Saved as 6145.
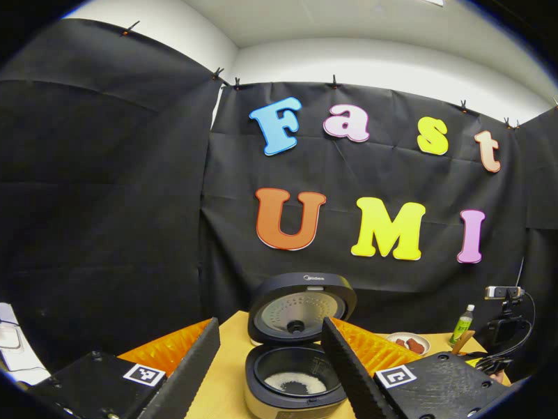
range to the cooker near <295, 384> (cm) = 37.4
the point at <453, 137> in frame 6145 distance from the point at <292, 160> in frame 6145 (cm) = 86.9
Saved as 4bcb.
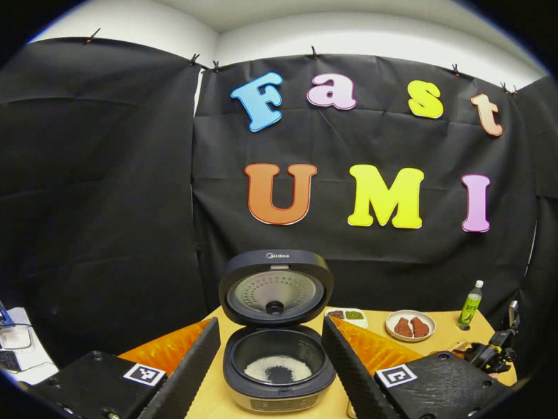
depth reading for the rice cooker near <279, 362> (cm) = 41.6
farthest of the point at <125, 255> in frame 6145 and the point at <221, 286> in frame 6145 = point at <221, 286> in frame 6145
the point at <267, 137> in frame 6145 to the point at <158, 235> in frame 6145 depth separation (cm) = 23.0
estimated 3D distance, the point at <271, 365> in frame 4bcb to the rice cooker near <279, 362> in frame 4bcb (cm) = 2.2
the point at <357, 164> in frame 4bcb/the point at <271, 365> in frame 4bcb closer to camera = point at <271, 365> in frame 4bcb
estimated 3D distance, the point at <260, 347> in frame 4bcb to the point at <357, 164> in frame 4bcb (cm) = 83.2
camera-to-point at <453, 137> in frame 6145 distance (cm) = 82.9
